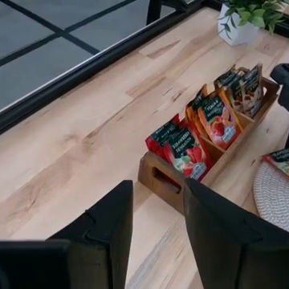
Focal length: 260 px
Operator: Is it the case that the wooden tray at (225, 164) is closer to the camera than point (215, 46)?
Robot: Yes.
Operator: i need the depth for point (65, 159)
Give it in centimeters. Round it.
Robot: 36 cm.
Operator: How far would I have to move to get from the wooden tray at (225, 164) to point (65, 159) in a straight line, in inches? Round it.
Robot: 8 in.
